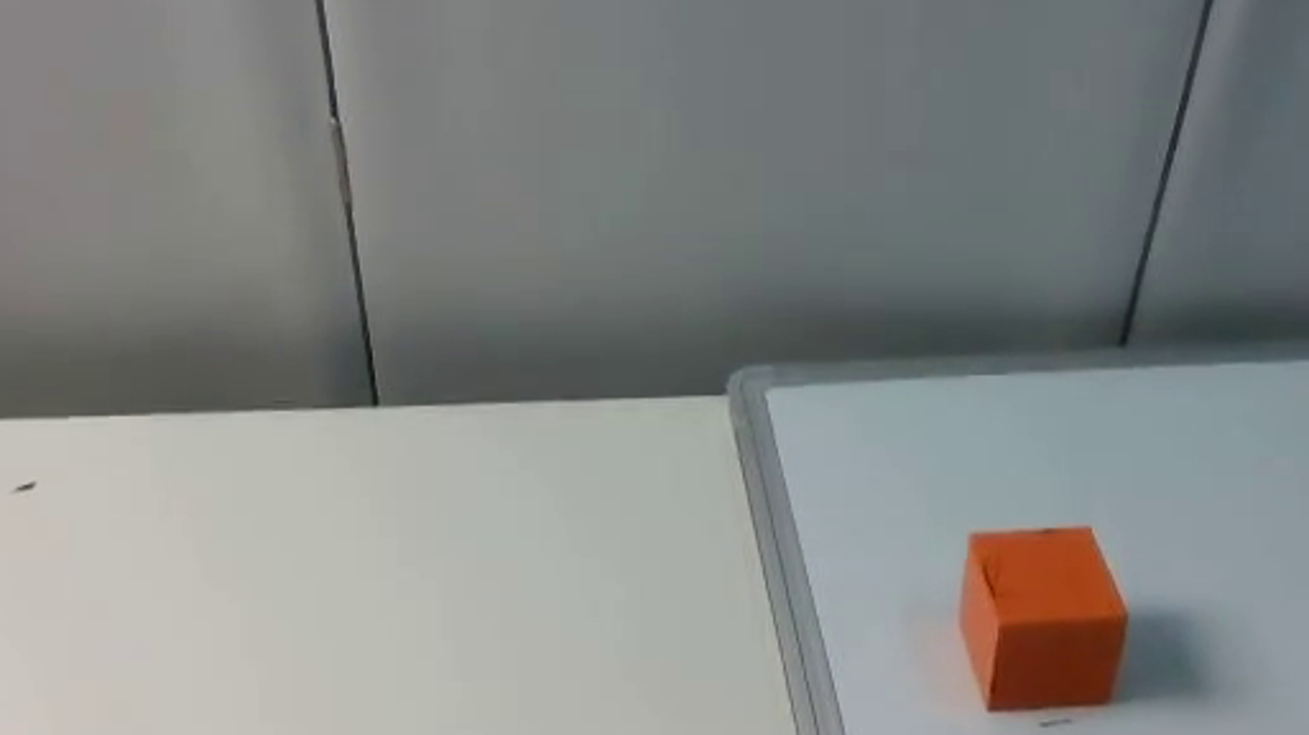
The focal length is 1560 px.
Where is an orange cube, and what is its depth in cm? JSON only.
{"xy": [1039, 616], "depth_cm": 58.9}
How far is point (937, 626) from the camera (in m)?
0.657
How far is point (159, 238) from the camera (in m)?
0.786
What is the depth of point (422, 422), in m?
0.781
